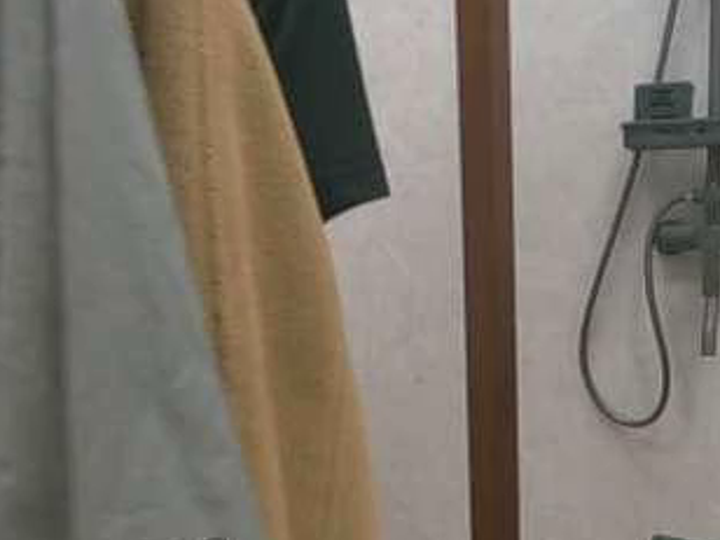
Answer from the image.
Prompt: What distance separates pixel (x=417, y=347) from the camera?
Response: 143 cm

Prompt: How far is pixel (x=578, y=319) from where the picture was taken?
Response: 134 cm

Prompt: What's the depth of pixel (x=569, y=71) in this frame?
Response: 132 cm

